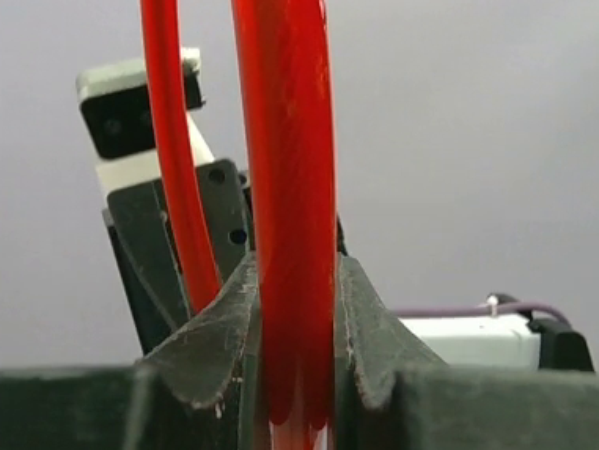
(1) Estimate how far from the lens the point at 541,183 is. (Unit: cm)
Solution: About 74.8cm.
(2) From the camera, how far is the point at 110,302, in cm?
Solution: Its depth is about 85.8cm.
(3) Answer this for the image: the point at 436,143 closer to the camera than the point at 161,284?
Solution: no
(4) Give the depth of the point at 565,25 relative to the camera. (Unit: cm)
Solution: I'd say 71.6cm.
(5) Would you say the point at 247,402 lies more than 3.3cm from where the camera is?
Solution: yes
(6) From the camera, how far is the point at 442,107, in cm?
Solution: Close to 75.2cm.
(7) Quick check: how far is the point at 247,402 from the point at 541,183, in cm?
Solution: Around 73.8cm.
